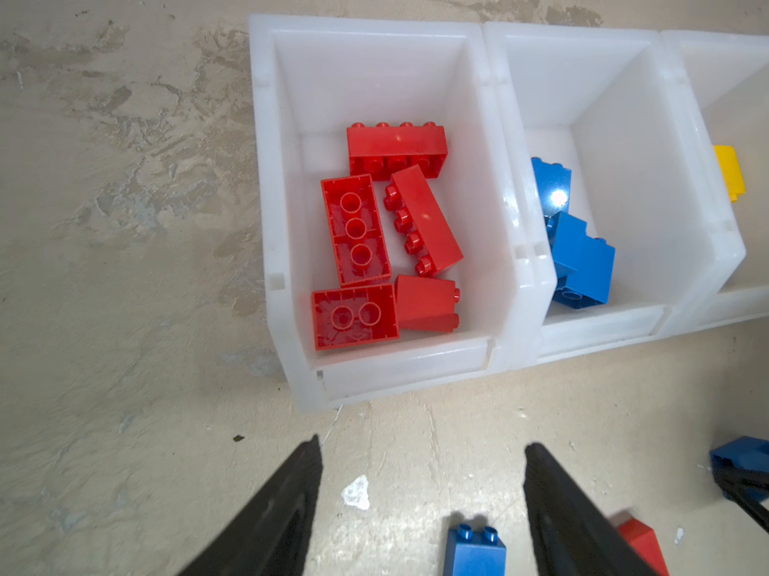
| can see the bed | nope |
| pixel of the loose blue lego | x=475, y=551 |
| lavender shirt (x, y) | lavender shirt not visible |
